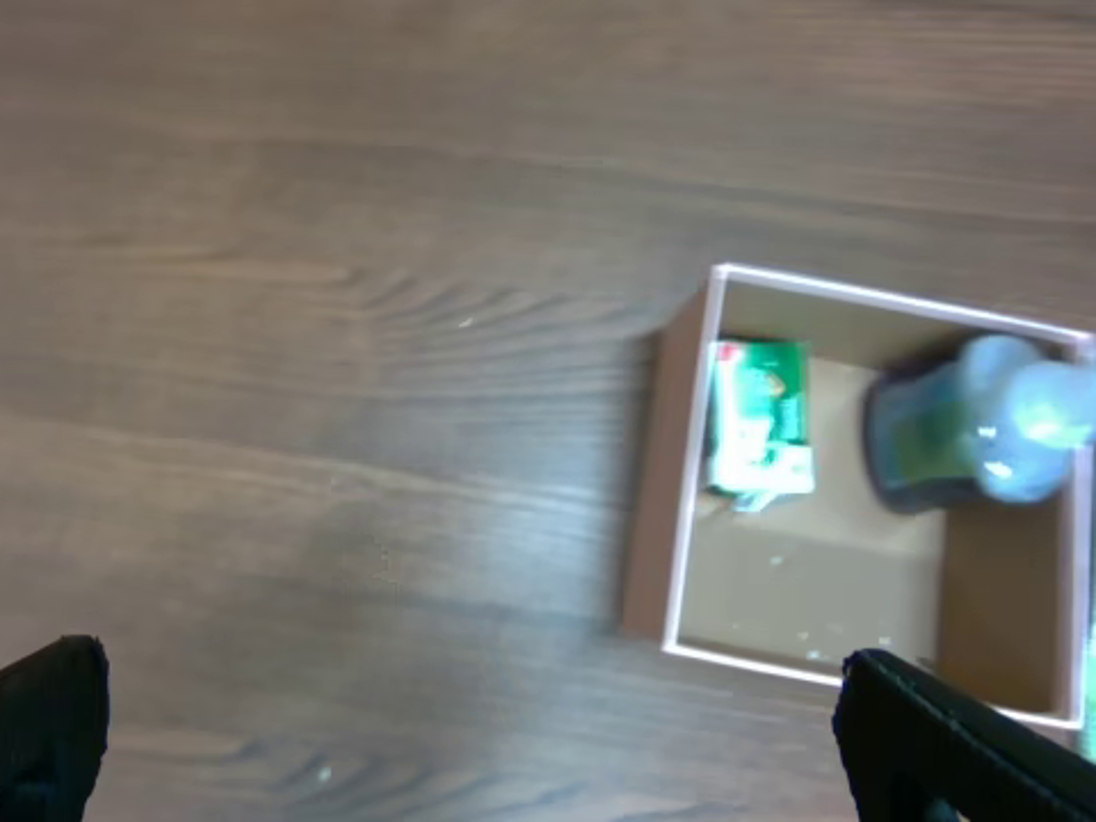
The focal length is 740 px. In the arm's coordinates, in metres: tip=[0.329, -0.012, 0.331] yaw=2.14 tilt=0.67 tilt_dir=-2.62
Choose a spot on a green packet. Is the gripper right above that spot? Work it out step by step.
Green packet: at (759, 466)
Where the gripper would land: (453, 595)
Error right in the image ~ 0.170 m
Error up in the image ~ 0.073 m
Image right, in the arm's axes = (cos(yaw), sin(yaw)) = (cos(2.14), sin(2.14)) = (-0.539, 0.842)
Image up, in the arm's axes = (-sin(yaw), cos(yaw)) = (-0.842, -0.539)
Move = error right * image right + error up * image up = 0.170 * (-0.539, 0.842) + 0.073 * (-0.842, -0.539) = (-0.153, 0.104) m
Target = tip + move = (0.329, -0.012) + (-0.153, 0.104) = (0.176, 0.092) m
Length of the move = sqrt((-0.153)**2 + 0.104**2) = 0.185 m
Lined up (within 0.02 m)? 0.185 >= 0.02, so no
